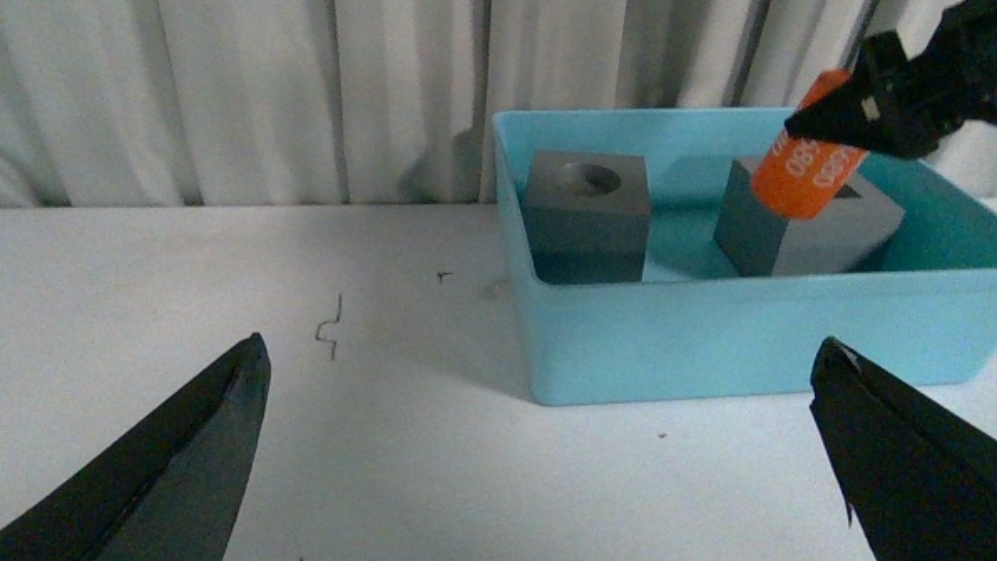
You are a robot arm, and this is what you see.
Q1. How far off are the gripper fingertips from the box at x=718, y=335? In cm, please. Return JSON.
A1. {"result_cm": 32.8}

